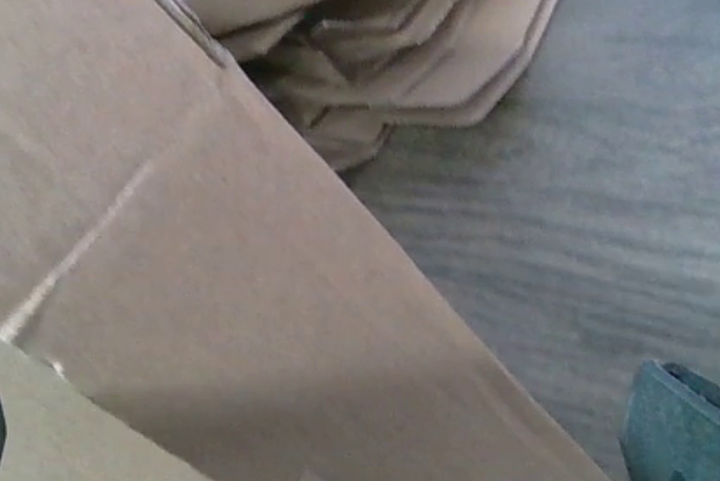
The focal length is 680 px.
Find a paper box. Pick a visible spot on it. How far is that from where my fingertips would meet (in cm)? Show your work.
Where the fingertips would meet: pixel (312, 405), depth ~ 9.5 cm
Paper box: pixel (7, 119), depth ~ 8.6 cm
Ahead = object depth - fingertip depth = 8.6 - 9.5 = -0.9 cm
Right of the fingertips ~ -3.9 cm
Down from the fingertips ~ -3.9 cm
Distance = sqrt(ahead**2 + right**2 + down**2) = sqrt((-0.9)**2 + (-3.9)**2 + (-3.9)**2) = 5.6 cm
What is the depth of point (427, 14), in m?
0.36
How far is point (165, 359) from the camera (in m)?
0.10
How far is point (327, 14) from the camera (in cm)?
37.6
